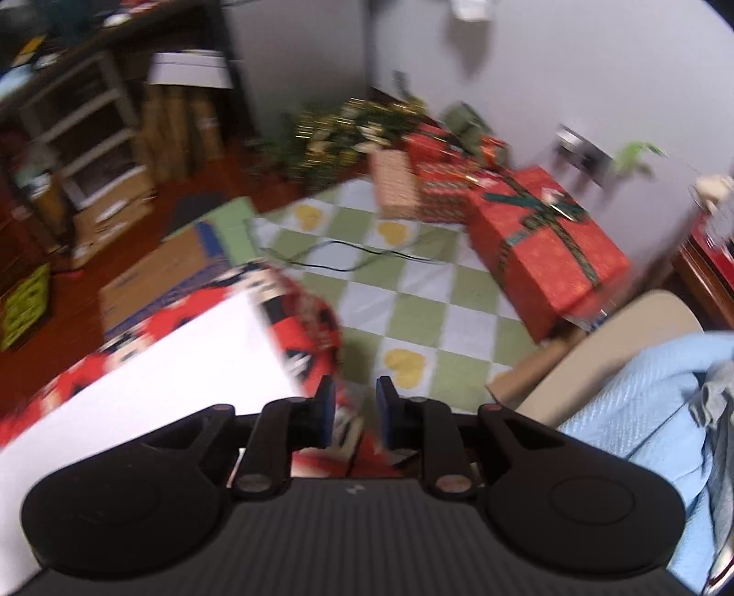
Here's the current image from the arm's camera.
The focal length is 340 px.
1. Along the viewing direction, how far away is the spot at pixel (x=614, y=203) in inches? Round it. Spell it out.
twenty-seven inches
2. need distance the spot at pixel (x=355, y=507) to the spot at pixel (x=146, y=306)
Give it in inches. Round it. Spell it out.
forty-two inches
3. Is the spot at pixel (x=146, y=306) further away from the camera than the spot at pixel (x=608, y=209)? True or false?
true
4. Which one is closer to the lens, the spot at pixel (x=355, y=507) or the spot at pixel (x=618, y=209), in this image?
the spot at pixel (x=355, y=507)
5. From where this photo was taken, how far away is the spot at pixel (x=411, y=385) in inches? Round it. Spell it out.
twenty-nine inches
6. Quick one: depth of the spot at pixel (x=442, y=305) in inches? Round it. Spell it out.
thirty-three inches
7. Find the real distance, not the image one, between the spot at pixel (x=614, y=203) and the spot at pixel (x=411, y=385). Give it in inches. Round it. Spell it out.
twenty-nine inches
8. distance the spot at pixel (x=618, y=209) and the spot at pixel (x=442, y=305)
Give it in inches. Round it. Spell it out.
twenty-three inches
